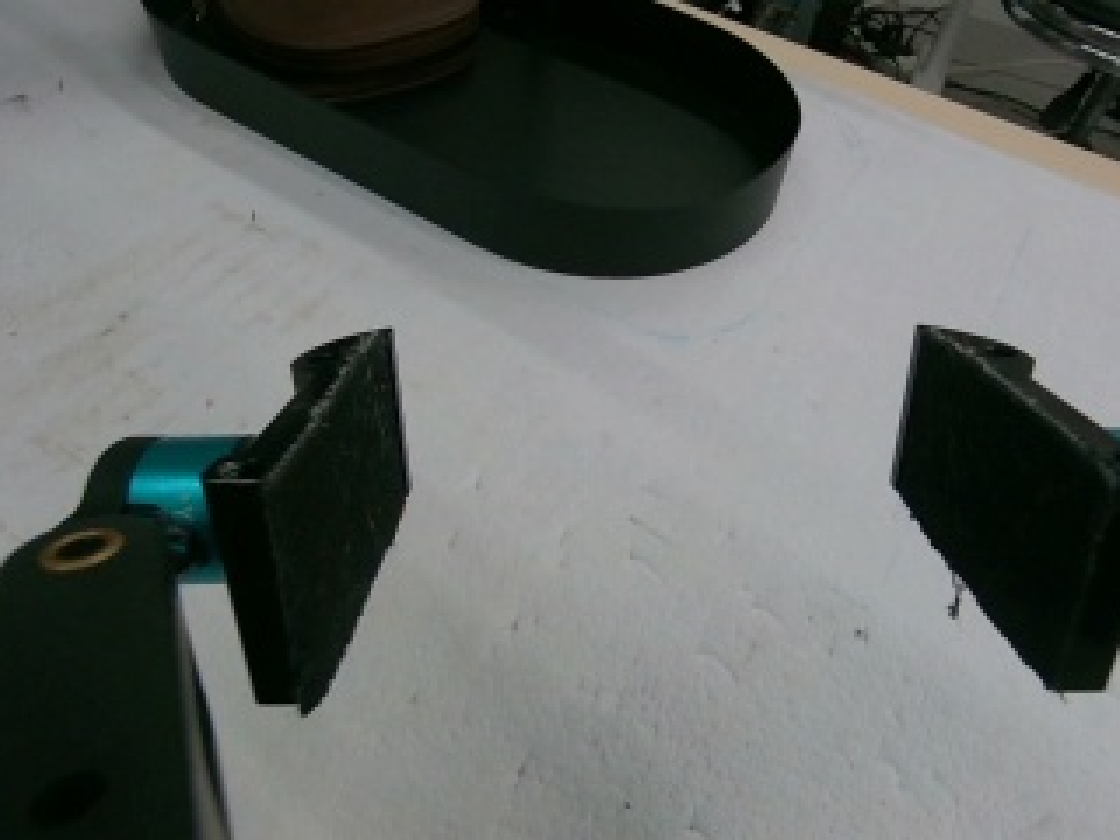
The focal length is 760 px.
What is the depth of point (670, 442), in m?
0.222
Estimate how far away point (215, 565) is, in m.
0.081
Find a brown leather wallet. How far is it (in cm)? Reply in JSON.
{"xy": [351, 47], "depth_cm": 31.0}
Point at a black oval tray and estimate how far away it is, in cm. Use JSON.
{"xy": [589, 152], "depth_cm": 31.4}
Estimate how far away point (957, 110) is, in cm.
38.8
